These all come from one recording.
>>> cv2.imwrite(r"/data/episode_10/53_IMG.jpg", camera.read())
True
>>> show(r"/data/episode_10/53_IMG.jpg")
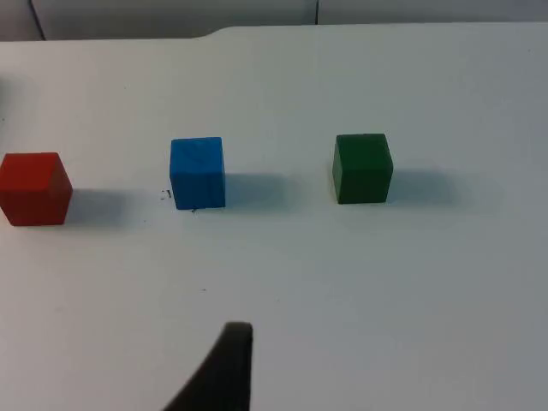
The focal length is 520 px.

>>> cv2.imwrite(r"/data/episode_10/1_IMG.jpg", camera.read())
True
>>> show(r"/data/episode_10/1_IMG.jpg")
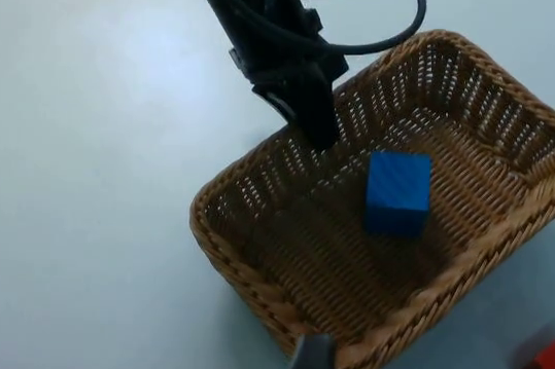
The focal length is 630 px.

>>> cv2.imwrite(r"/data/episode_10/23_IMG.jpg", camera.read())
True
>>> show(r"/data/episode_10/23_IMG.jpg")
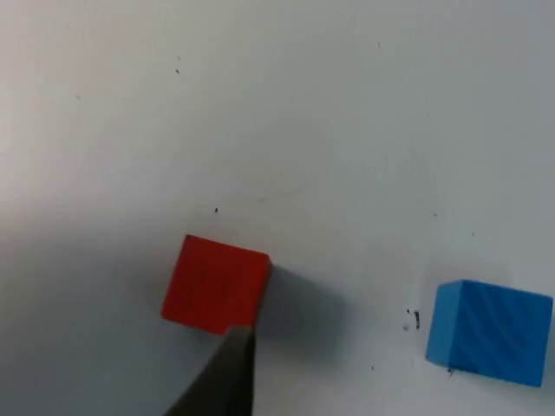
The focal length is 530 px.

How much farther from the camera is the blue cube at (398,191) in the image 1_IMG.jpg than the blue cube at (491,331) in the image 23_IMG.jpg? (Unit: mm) 220 mm
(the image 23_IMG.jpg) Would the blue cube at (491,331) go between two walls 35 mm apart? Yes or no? no
